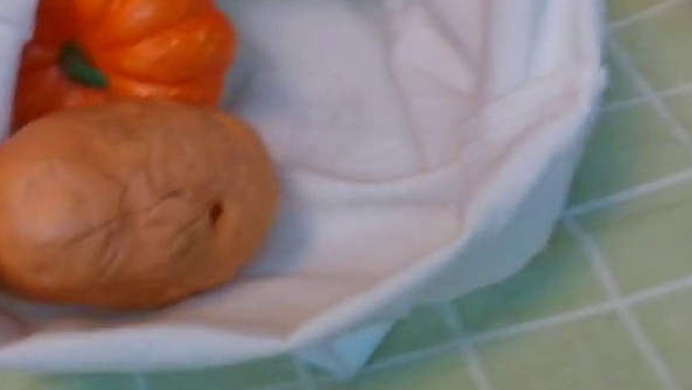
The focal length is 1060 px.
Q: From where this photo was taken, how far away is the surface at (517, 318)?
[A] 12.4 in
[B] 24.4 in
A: [A] 12.4 in
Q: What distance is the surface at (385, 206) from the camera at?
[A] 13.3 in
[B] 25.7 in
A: [A] 13.3 in
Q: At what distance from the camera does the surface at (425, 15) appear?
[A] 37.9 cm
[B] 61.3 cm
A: [A] 37.9 cm
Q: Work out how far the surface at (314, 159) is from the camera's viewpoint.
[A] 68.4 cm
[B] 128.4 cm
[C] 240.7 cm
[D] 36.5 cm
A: [D] 36.5 cm
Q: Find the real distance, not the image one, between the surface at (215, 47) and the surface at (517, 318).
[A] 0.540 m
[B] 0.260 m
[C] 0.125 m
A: [C] 0.125 m
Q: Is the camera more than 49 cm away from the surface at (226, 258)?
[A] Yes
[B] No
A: [B] No
